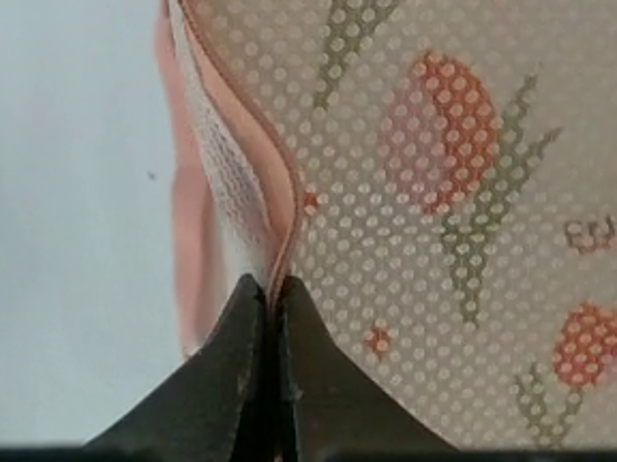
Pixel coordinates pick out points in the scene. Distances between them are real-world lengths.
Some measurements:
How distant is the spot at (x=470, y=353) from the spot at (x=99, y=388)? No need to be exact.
24cm
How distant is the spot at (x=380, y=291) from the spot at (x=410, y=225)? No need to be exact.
2cm
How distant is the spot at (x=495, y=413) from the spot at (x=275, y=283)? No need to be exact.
10cm
